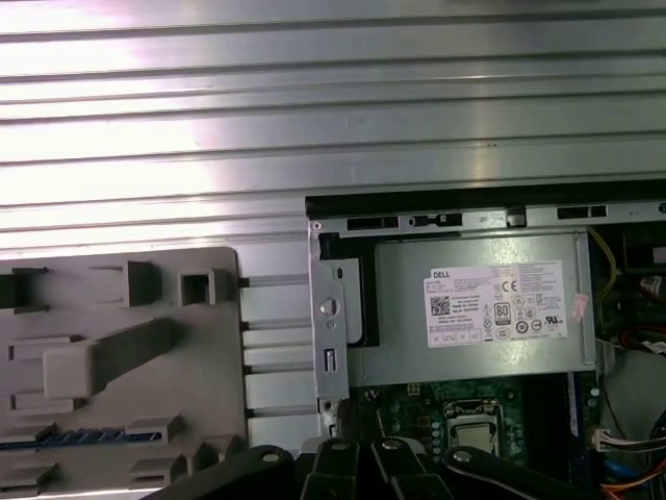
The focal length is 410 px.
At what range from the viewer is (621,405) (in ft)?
1.245

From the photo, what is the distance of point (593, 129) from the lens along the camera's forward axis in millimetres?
388

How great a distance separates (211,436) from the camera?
0.365 metres

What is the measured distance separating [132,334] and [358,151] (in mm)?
244

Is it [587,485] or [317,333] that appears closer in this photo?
[317,333]

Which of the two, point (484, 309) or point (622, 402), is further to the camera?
point (622, 402)

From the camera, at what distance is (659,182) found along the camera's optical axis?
0.217 m

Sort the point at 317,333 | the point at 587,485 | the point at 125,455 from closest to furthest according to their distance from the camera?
the point at 317,333, the point at 587,485, the point at 125,455

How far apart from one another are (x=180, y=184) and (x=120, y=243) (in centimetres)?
7.7

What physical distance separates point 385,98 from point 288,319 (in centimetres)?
22.4

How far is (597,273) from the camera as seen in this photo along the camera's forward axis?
1.077 ft

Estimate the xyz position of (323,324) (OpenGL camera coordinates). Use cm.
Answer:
(-0.4, -3.5, -20.8)

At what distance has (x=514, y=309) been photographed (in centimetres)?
22.4

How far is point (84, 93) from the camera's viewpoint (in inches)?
14.99

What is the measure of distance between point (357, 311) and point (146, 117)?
0.297 metres

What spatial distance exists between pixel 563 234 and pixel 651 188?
0.050 m

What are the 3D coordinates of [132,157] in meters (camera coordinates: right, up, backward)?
(-0.184, 0.091, -0.380)

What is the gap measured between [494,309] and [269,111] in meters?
0.271

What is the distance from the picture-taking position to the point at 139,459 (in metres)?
0.363

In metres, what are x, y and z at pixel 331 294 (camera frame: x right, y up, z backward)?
(0.000, -0.019, -0.209)

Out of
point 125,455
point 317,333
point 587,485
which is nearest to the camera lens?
point 317,333

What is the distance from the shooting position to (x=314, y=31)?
38.5 cm

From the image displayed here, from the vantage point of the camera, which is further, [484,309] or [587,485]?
[587,485]
